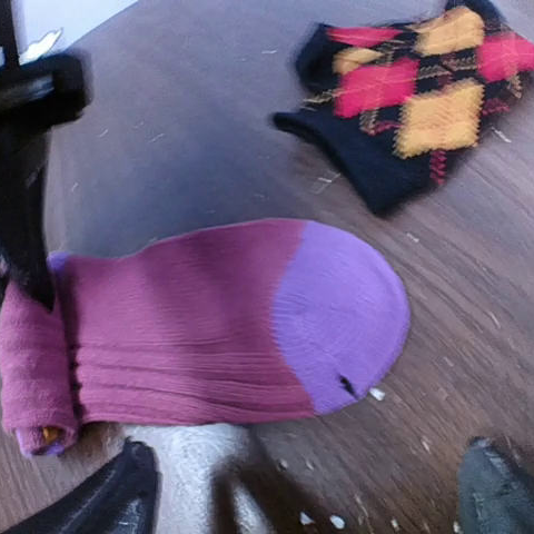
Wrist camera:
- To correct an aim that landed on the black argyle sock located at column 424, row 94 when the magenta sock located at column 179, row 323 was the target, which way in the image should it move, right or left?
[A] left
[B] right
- A
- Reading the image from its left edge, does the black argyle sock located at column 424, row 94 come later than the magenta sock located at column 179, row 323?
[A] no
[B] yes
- B
